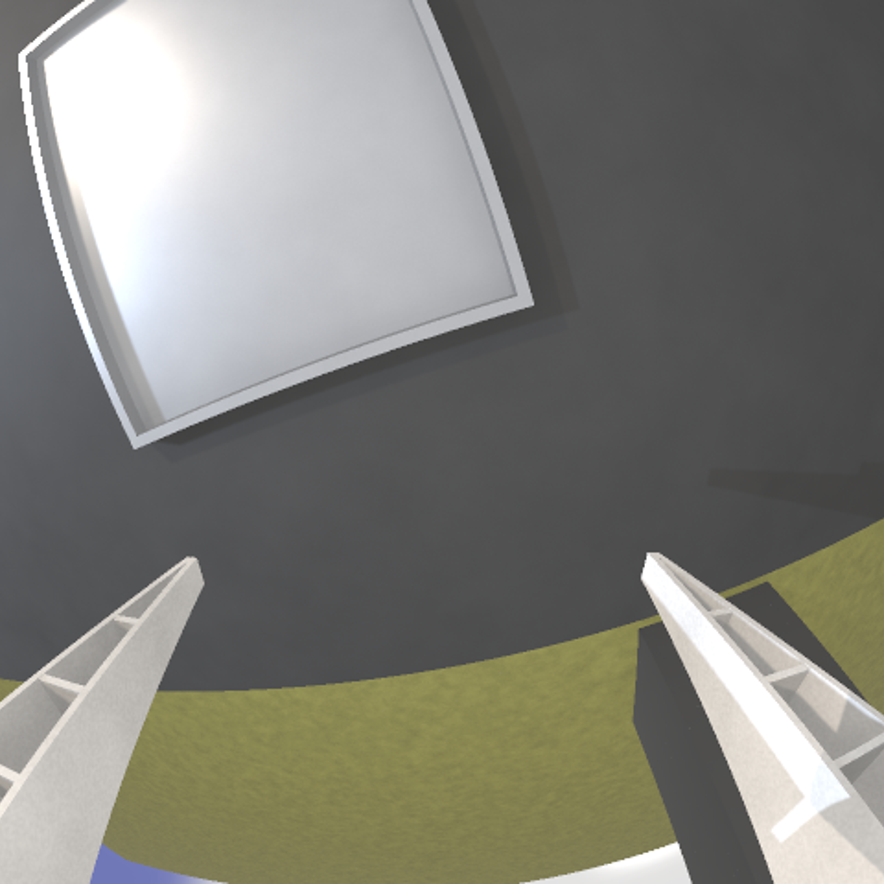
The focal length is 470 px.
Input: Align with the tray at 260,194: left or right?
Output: left
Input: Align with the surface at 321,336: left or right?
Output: left
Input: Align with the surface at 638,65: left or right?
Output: right
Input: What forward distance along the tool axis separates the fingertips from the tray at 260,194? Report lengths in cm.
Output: 9.5 cm
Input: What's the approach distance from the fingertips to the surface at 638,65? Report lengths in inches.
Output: 3.8 in
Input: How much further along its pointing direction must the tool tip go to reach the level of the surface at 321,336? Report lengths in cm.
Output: 9.5 cm
